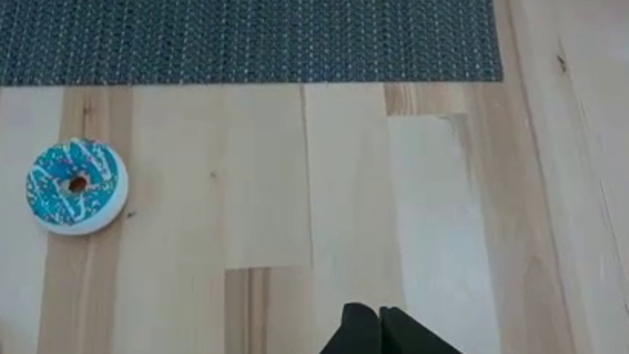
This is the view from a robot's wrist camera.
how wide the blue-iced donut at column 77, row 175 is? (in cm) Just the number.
4.6
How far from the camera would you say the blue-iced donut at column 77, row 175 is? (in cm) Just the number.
24.5
